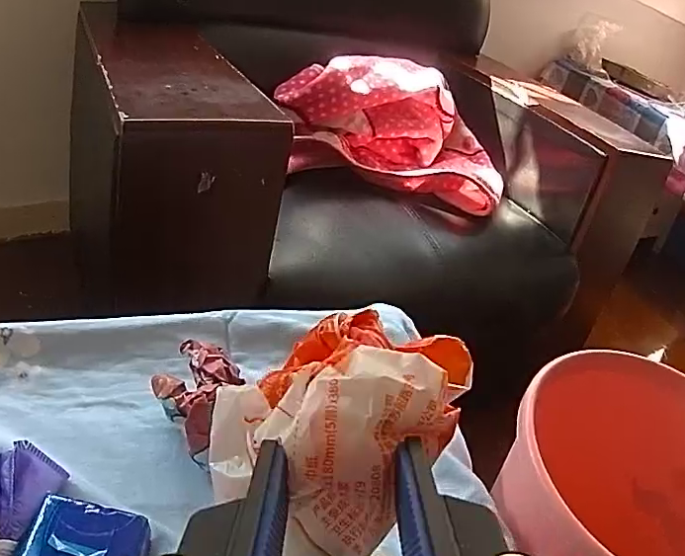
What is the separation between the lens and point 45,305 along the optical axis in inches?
43.85

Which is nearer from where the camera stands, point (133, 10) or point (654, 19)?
point (133, 10)

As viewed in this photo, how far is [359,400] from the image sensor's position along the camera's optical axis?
0.121 meters

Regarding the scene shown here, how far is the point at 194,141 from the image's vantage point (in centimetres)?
58.4

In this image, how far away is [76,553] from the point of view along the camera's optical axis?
22.8 centimetres

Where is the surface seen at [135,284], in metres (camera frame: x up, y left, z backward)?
(-0.006, 0.226, -0.642)

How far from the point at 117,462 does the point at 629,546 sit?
0.434 meters

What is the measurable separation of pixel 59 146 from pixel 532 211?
3.221 ft

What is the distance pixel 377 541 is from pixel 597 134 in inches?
37.32

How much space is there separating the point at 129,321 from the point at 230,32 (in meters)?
0.784

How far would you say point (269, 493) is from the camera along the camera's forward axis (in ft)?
0.332

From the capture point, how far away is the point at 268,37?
104.1cm

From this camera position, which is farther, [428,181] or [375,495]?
[428,181]

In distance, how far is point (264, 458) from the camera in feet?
0.365

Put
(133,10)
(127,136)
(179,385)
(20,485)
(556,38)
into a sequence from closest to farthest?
(20,485)
(179,385)
(127,136)
(133,10)
(556,38)

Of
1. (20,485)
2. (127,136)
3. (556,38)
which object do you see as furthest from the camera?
(556,38)

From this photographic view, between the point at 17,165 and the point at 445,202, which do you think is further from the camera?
the point at 17,165

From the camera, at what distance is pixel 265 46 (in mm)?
1034

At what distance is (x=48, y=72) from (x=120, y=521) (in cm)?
112.0

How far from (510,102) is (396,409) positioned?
1.058m

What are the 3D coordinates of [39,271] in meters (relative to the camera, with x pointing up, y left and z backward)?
(0.020, 0.647, -1.190)

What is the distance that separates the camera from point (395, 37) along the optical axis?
46.57 inches

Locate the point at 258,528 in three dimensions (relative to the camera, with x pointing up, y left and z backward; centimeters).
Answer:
(-3.9, 1.3, -9.0)
